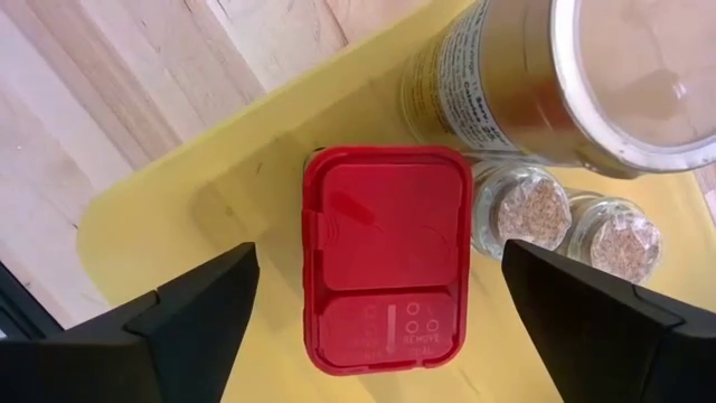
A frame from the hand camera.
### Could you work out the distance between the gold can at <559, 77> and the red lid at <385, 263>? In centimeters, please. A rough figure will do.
~6 centimeters

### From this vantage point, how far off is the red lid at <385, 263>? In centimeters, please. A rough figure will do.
Looks like 10 centimeters.

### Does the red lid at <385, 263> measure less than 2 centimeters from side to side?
no

